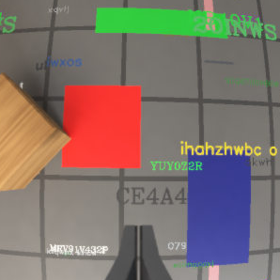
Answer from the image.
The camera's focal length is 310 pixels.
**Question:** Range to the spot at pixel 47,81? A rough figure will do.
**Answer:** About 21 cm

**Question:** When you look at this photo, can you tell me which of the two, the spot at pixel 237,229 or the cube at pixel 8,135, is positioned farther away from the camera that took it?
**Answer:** The spot at pixel 237,229

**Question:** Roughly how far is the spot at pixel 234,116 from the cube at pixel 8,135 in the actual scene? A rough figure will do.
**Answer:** About 15 cm

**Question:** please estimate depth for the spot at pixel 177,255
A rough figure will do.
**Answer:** About 20 cm

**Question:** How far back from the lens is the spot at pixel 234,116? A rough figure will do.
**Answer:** About 21 cm

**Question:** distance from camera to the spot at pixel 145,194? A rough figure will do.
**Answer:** About 20 cm

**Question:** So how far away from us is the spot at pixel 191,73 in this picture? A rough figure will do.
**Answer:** About 21 cm

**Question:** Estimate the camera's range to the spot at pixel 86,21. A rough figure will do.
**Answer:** About 21 cm

